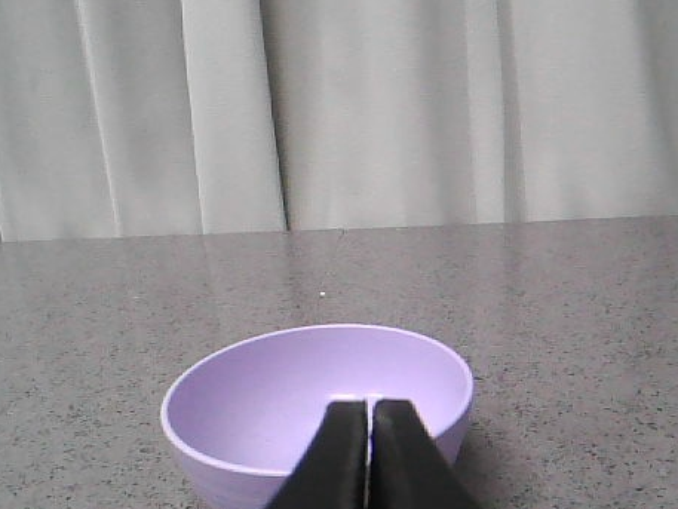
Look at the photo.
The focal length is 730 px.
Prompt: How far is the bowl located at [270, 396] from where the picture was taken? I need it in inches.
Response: 14.3 in

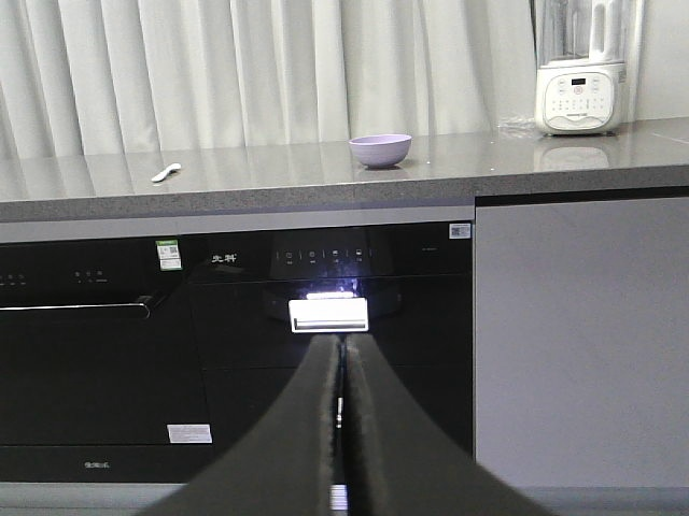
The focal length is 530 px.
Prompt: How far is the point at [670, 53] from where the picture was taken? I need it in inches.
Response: 56.8 in

